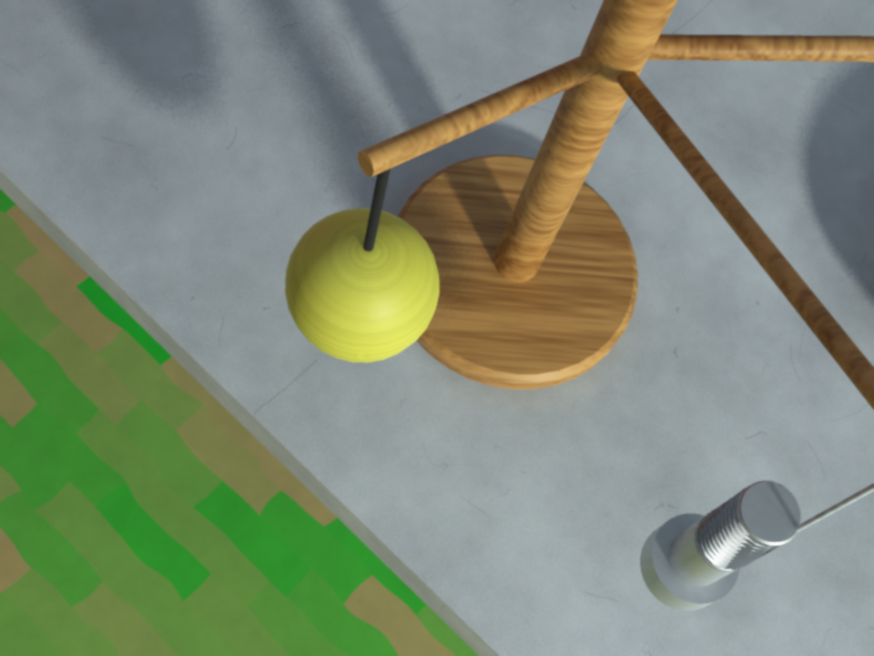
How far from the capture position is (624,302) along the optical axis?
21.17 inches

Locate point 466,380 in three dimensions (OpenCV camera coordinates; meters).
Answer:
(0.013, 0.023, 0.526)

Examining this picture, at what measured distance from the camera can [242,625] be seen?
1270 millimetres

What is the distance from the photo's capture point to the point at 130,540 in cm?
128.8

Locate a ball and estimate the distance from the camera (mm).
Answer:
[361,286], 406 mm

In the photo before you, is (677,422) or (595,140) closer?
(595,140)

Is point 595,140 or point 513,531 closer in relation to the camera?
point 595,140

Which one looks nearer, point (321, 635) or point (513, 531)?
point (513, 531)

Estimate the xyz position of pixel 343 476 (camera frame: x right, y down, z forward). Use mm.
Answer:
(-40, 63, 501)

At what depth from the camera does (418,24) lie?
23.57 inches

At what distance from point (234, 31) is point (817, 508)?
357 mm

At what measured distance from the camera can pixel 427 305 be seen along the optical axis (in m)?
0.422

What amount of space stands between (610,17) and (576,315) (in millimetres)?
187

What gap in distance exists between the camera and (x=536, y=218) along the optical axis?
0.480m

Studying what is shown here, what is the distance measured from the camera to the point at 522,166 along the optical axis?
0.558 metres

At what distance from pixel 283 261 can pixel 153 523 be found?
2.747 feet

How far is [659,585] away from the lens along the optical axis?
399 mm
